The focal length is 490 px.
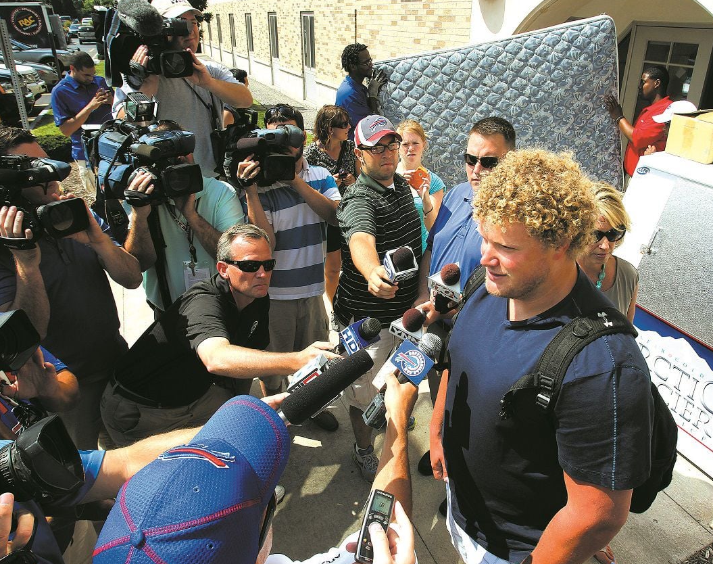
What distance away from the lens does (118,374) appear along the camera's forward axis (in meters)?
2.42

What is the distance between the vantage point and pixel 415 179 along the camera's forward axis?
3.54m

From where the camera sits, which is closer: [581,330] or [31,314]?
[581,330]

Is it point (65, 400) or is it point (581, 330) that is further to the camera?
point (65, 400)

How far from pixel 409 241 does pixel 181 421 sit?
158cm

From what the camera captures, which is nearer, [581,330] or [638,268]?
[581,330]

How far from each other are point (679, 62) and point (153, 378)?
7.16 m

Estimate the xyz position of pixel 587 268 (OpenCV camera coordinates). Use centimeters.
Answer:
(115, -7, 242)

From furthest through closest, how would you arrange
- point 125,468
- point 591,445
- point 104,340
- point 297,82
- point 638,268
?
point 297,82 → point 638,268 → point 104,340 → point 125,468 → point 591,445

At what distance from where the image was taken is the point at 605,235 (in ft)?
7.59

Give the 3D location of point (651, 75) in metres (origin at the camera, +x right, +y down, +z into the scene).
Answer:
(3.21, -2.24, 5.29)

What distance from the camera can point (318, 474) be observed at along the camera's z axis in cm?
306

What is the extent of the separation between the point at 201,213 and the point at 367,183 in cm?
104

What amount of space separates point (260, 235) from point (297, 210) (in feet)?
2.62

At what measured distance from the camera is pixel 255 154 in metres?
2.89

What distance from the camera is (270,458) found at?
108cm

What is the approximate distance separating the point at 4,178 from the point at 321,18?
1301cm

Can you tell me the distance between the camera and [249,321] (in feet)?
8.19

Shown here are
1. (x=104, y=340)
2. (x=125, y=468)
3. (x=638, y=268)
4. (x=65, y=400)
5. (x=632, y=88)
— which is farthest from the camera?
(x=632, y=88)

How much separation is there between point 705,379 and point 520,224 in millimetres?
2142

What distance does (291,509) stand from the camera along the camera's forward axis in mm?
2838

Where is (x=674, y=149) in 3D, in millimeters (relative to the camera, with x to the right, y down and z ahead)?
(2071, -864, 3167)

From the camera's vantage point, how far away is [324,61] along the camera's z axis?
13.4m
